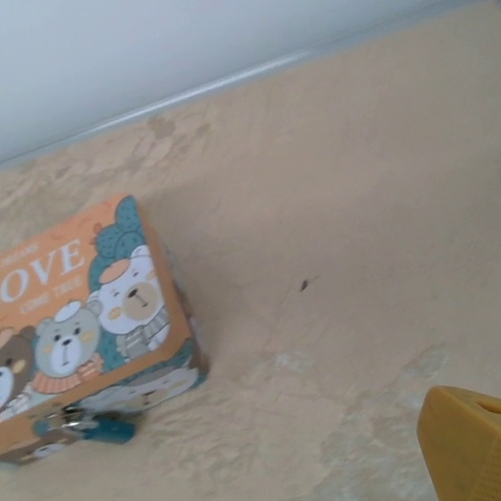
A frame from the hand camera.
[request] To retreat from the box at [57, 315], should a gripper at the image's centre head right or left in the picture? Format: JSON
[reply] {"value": "right"}
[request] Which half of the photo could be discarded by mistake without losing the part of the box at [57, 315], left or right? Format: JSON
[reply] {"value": "right"}
